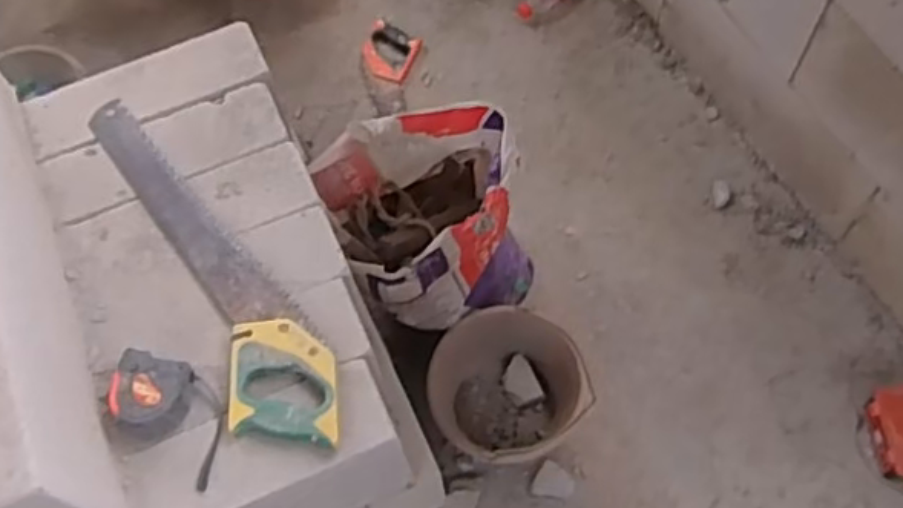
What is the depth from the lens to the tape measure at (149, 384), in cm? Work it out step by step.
Edge pixels: (107, 388), (191, 388)
Physical span across the view: about 8.7 cm
Span in pixels = 191 - 107 = 84 px
Focal length: about 860 px
Depth = focal length * physical span / span in pixels = 860 * 8.7 / 84 = 89.1 cm
